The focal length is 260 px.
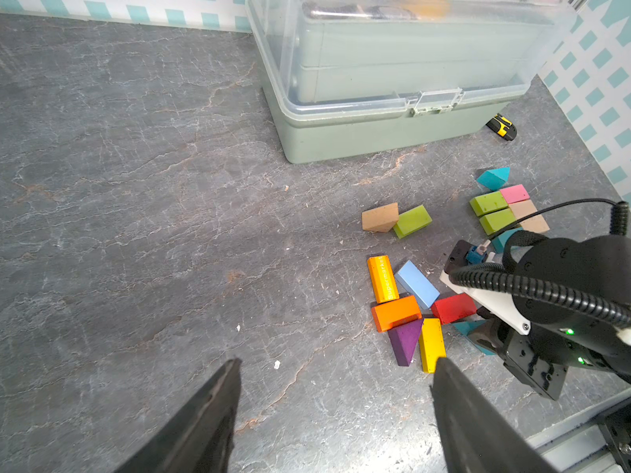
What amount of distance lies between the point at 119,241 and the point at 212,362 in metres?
0.177

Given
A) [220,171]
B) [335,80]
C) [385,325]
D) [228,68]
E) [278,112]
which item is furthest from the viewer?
[228,68]

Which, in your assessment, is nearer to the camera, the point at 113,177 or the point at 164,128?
the point at 113,177

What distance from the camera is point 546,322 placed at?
17.7 centimetres

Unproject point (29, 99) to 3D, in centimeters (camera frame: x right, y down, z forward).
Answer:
(-38.9, -17.7, 39.0)

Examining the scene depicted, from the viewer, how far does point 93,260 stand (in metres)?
0.325

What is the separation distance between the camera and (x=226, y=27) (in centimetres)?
54.0

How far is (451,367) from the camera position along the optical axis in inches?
3.33

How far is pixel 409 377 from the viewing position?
323 mm

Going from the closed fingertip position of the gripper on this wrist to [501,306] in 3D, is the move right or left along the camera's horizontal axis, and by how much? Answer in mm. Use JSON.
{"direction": "right", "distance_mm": 164}

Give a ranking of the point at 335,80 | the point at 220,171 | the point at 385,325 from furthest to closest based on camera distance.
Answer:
the point at 220,171
the point at 385,325
the point at 335,80

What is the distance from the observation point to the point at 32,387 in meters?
0.276

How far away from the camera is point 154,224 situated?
351mm

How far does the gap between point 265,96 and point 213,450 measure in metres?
0.459

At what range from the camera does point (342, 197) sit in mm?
407

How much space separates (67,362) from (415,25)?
0.484m

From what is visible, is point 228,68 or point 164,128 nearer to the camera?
point 164,128

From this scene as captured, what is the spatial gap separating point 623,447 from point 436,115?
1.598 ft

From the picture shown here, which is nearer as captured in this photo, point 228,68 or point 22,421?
point 22,421

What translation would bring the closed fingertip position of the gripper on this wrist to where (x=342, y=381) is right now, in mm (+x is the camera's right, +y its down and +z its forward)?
(25, 111, 215)

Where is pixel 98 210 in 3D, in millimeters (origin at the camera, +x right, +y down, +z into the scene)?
(-265, -30, 347)

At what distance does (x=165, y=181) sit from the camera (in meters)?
0.374

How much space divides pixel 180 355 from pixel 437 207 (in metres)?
0.409

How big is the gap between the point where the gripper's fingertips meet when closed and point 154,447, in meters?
0.055

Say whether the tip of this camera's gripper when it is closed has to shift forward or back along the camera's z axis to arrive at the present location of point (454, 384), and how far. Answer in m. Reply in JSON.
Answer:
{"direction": "back", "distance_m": 0.018}

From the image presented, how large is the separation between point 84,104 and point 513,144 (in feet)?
2.496

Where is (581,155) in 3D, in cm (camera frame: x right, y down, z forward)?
(61.1, -17.2, 55.1)
